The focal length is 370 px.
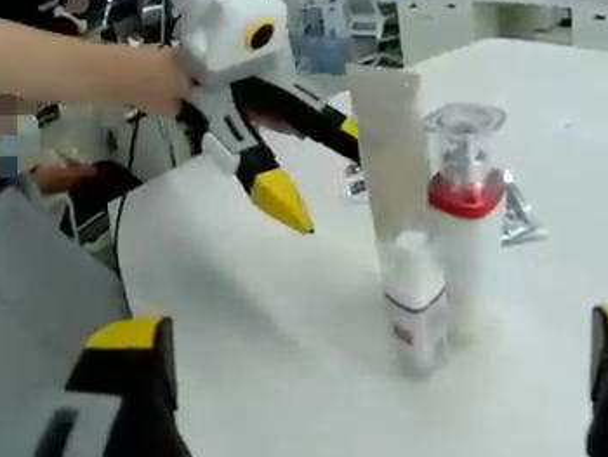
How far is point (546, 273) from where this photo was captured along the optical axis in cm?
25.8

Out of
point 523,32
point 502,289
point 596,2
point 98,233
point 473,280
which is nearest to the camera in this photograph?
point 473,280

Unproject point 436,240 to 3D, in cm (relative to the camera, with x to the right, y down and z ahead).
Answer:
(7.2, 0.8, 19.1)

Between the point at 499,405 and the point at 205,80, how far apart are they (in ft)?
0.988

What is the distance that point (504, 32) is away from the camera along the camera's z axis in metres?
2.264

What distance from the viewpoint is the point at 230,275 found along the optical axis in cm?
37.0

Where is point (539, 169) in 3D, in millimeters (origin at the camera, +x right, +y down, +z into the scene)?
(280, -62, 366)

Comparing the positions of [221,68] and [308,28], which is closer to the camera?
[221,68]

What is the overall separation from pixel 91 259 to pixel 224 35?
1.043 feet

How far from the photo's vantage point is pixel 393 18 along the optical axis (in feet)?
9.589

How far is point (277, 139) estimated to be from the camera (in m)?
0.621

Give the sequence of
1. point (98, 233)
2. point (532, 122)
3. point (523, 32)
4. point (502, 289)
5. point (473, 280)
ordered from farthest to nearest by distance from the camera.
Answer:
point (523, 32)
point (98, 233)
point (532, 122)
point (502, 289)
point (473, 280)

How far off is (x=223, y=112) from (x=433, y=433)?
0.262 meters

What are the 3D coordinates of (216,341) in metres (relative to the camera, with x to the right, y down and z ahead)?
(-0.080, 0.101, 0.305)

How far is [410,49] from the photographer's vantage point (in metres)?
2.683

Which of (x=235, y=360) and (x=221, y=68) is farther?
(x=235, y=360)

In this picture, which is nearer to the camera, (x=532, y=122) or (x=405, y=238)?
(x=405, y=238)

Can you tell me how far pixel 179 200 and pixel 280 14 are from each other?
0.354 metres

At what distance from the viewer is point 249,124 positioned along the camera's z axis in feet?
0.846

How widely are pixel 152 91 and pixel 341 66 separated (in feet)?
11.190

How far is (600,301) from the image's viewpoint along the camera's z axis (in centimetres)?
21.4

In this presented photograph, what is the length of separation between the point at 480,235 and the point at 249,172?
151 millimetres

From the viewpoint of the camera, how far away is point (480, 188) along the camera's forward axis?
169 millimetres
